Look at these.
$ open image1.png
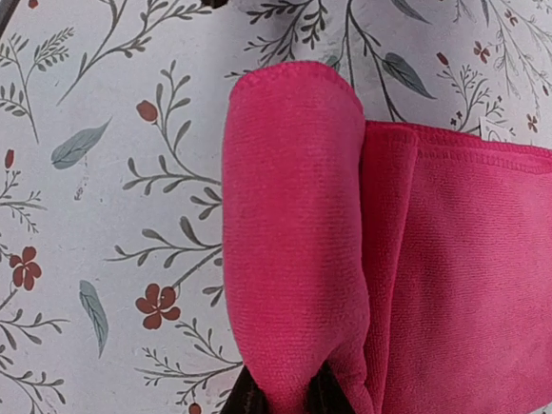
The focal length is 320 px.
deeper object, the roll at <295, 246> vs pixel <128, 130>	pixel <128, 130>
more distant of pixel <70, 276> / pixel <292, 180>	pixel <70, 276>
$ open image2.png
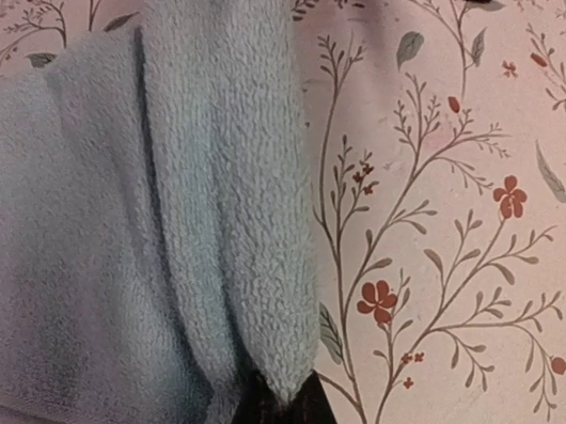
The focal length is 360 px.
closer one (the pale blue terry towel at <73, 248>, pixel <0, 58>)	the pale blue terry towel at <73, 248>
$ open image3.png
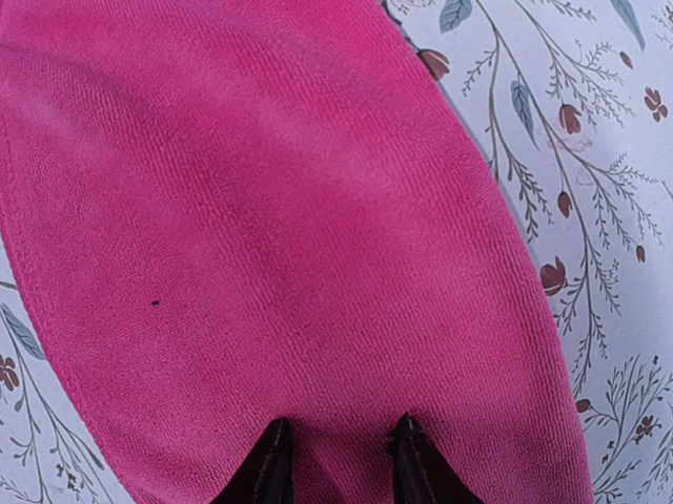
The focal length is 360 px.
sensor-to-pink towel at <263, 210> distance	9.3cm
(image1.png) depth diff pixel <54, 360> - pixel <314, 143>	3.1cm
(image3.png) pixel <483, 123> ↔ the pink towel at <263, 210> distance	7.0cm
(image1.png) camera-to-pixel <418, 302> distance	12.2cm
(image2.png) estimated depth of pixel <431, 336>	12.4cm
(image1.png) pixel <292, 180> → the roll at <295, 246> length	1.5cm
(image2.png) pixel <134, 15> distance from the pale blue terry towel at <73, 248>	12.8cm
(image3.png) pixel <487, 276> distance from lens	9.5cm
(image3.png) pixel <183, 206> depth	9.1cm
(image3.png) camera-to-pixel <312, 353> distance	9.4cm
